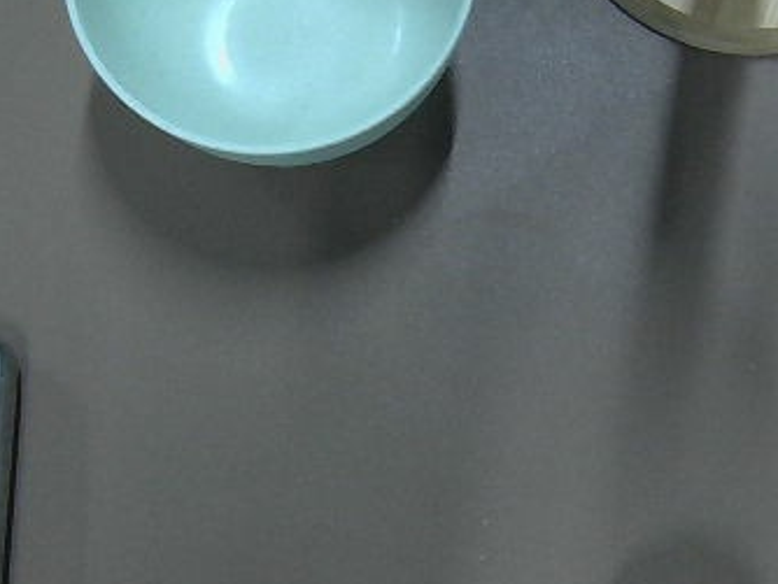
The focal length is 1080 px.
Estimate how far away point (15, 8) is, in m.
0.403
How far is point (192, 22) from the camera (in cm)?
38.9
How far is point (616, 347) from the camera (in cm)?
38.7
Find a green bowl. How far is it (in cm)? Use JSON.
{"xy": [276, 15], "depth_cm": 39.7}
